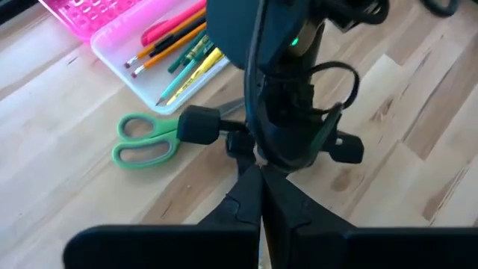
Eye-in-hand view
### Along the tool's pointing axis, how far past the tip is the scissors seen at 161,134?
approximately 17.6cm

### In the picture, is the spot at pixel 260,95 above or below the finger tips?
above

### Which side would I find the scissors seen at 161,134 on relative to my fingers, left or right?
left

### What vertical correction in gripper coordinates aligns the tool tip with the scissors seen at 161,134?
down: 4.1cm

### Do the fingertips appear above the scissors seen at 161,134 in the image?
no

